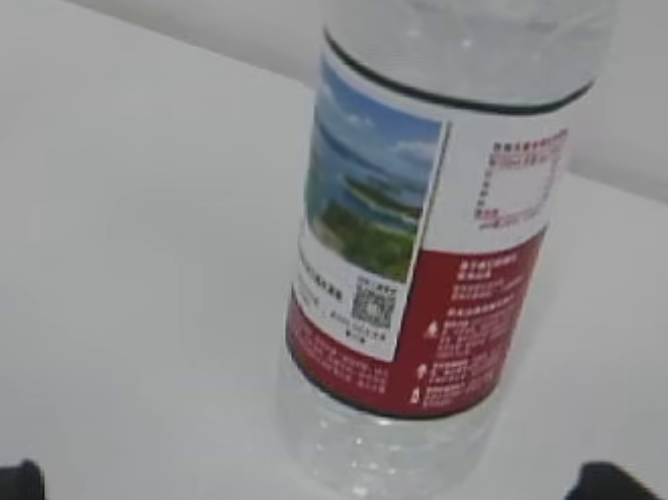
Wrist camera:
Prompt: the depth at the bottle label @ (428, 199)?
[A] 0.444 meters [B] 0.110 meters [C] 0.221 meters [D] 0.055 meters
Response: [C]

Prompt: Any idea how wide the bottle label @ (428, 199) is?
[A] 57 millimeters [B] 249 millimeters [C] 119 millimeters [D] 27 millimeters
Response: [A]

